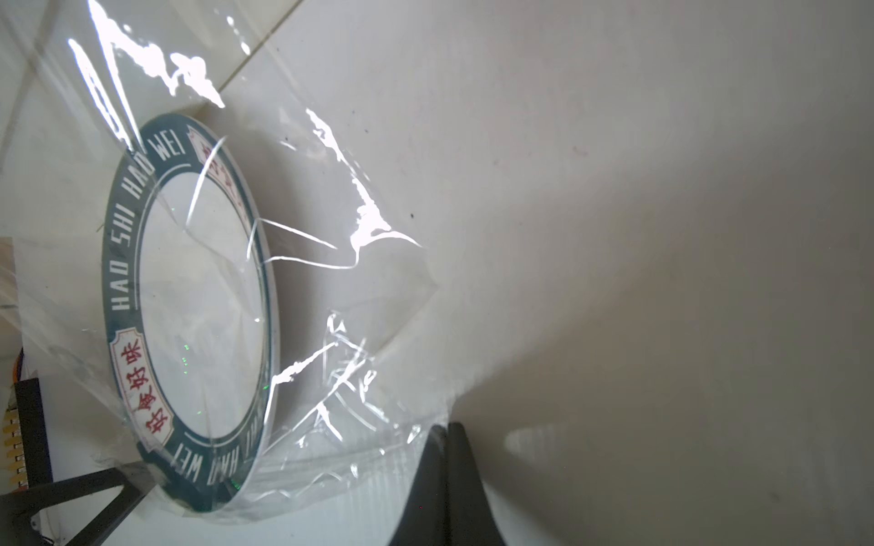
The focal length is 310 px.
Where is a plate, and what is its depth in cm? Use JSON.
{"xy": [189, 287], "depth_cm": 15.6}
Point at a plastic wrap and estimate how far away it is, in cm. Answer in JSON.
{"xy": [222, 274], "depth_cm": 14.0}
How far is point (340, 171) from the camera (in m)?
0.109
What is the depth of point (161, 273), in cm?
16.8
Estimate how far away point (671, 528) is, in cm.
7.2
